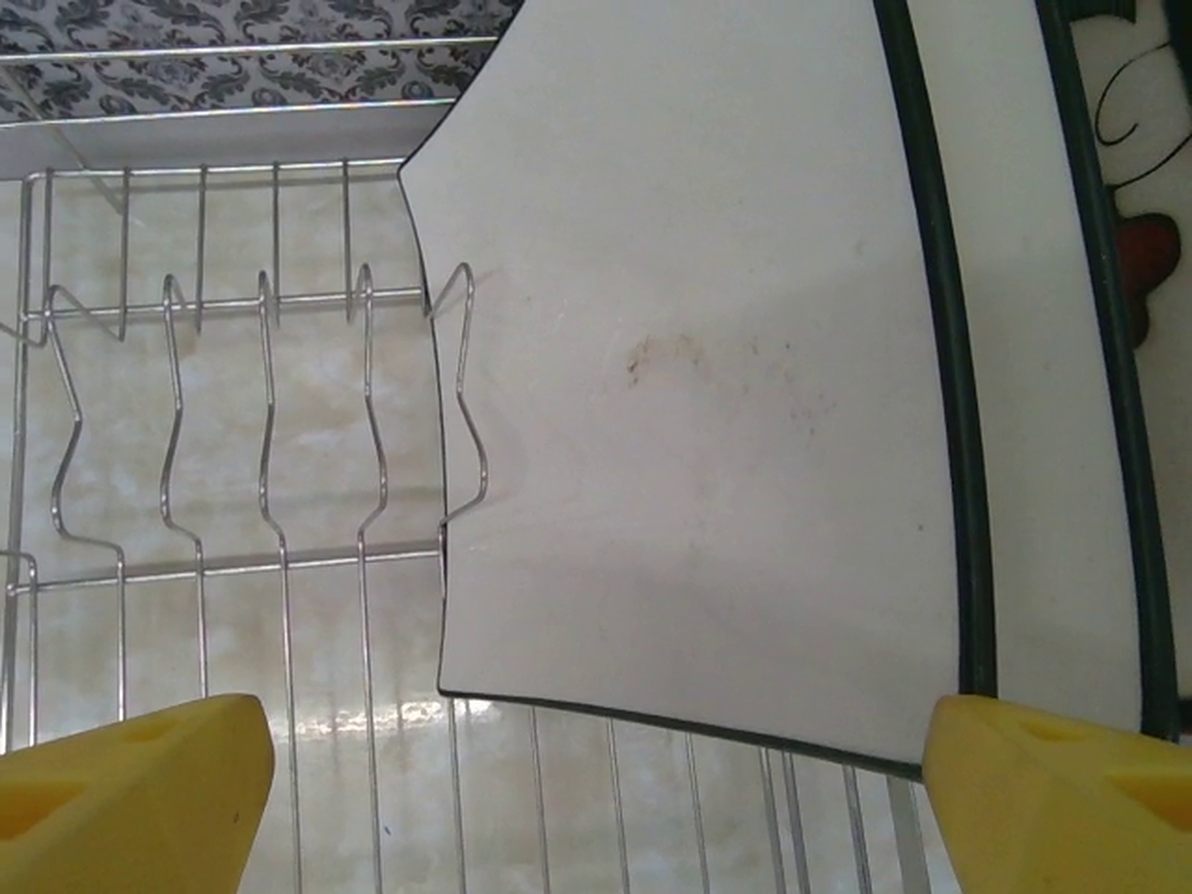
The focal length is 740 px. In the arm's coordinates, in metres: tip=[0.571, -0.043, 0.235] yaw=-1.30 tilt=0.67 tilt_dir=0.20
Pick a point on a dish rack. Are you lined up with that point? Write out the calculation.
Dish rack: at (226, 492)
Going straight down, the gripper lands at: (576, 669)
Gap right in the image ≈ -0.146 m
Gap up in the image ≈ 0.066 m
Image right, in the arm's axes = (cos(yaw), sin(yaw)) = (cos(-1.30), sin(-1.30)) = (0.267, -0.964)
Image up, in the arm's axes = (-sin(yaw), cos(yaw)) = (0.964, 0.267)
Move = gap right × image right + gap up × image up = -0.146 × (0.267, -0.964) + 0.066 × (0.964, 0.267) = (0.025, 0.158) m
New position = tip + move = (0.571, -0.043) + (0.025, 0.158) = (0.596, 0.115) m
Length of the move = √(0.025² + 0.158²) = 0.160 m
Lined up (within 0.02 m)? 0.160 ≥ 0.02, so no
